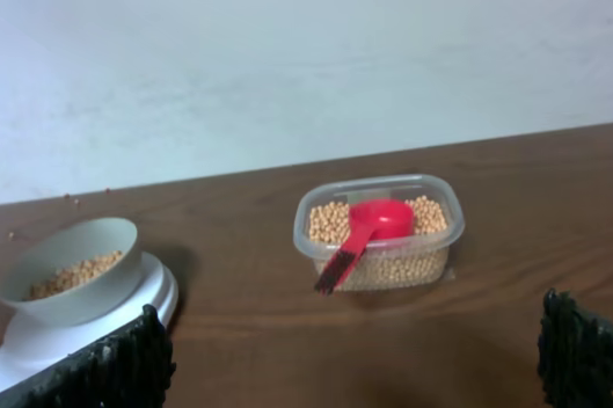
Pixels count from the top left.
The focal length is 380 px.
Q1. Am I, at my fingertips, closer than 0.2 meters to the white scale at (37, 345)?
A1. No

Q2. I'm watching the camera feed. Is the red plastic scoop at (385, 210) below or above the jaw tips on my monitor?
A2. Above

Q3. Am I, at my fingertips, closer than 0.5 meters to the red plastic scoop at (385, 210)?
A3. Yes

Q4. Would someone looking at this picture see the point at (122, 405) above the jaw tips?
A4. No

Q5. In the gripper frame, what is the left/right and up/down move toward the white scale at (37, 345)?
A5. 0.266 meters left, 0.172 meters down

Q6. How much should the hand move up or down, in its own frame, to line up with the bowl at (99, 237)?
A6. 0.123 meters down

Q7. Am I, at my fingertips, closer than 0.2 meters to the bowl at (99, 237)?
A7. No

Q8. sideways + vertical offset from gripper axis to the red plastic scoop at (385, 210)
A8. 0.040 meters right, 0.093 meters down

